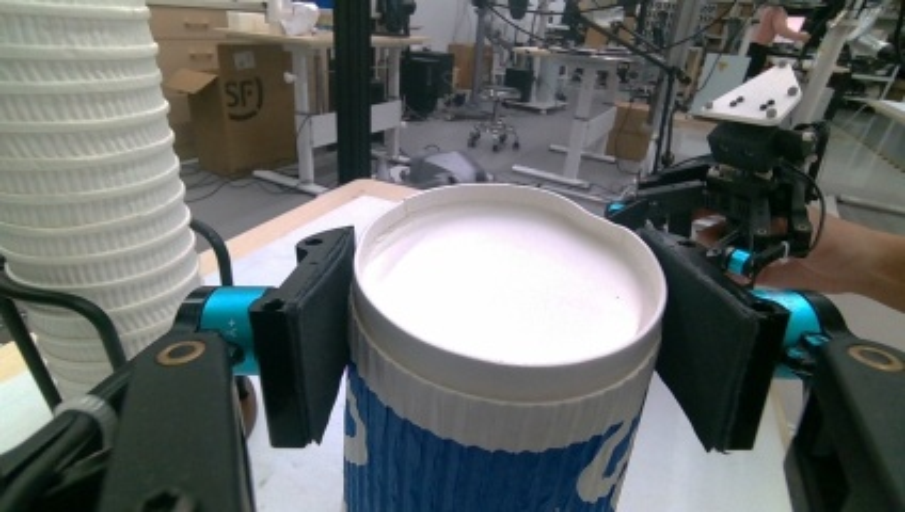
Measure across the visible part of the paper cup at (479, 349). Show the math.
Actual span ~ 5.2 cm
Endpoints: (352, 346), (653, 354)
Span in the image = sqrt((653 - 352)**2 + (354 - 346)**2) = 301 px
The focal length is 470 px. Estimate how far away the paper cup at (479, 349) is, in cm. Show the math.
Depth = focal length * actual span / span in the image = 470 * 5.2 / 301 = 8.1 cm
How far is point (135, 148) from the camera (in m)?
0.199
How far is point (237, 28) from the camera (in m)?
2.072
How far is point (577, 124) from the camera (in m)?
2.604
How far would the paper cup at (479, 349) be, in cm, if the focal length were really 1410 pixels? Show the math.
Depth = focal length * actual span / span in the image = 1410 * 5.2 / 301 = 24.4 cm
